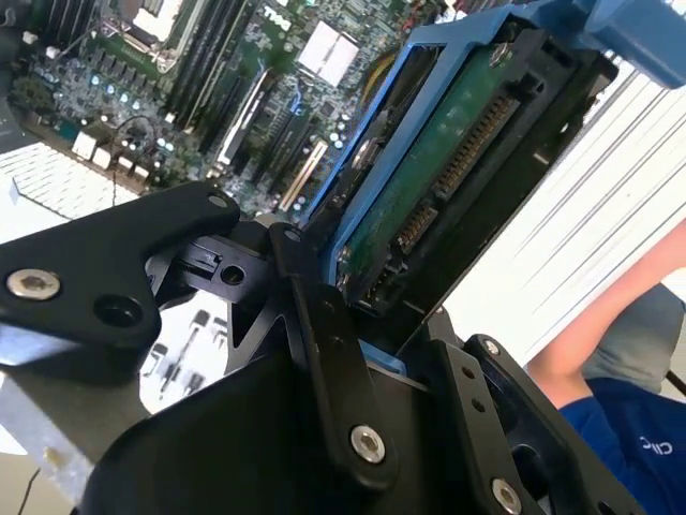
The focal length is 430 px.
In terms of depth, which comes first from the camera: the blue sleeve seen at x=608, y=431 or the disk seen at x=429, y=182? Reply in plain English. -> Looking at the blue sleeve seen at x=608, y=431 and the disk seen at x=429, y=182, the camera sits closer to the disk.
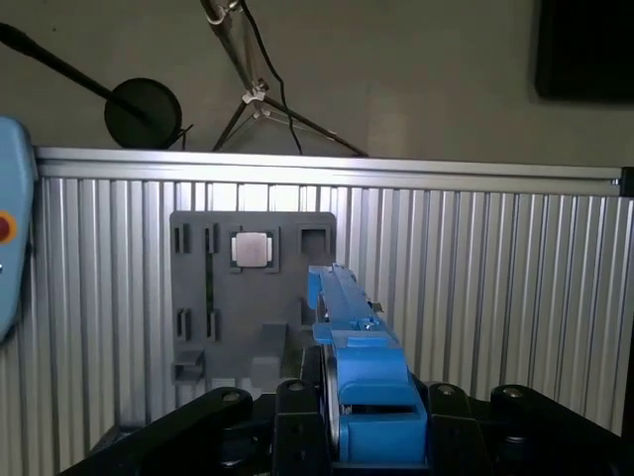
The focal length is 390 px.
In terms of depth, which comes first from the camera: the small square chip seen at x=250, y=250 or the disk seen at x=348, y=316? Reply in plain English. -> Looking at the small square chip seen at x=250, y=250 and the disk seen at x=348, y=316, the camera sits closer to the disk.
